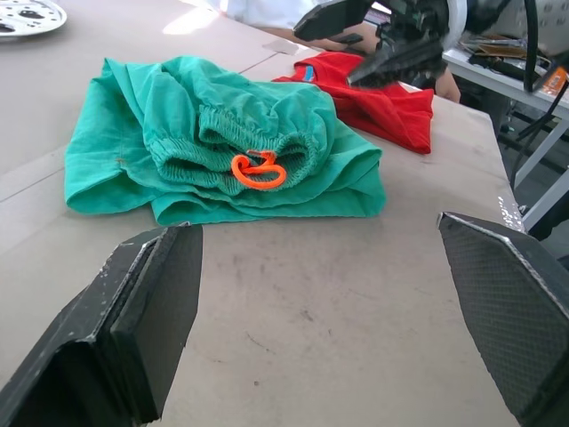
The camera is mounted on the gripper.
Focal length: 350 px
3D dist the surface at <388, 149> to the surface at <241, 300>: 0.292 m
d_depth(the surface at <388, 149>, the surface at <241, 300>): 0.211 m
range the surface at <465, 195> to the surface at <189, 395>: 0.346 m
the surface at <117, 293> to the surface at <518, 334> dist: 0.075 m
farther from viewpoint the surface at <465, 195> vs the surface at <189, 395>: the surface at <465, 195>
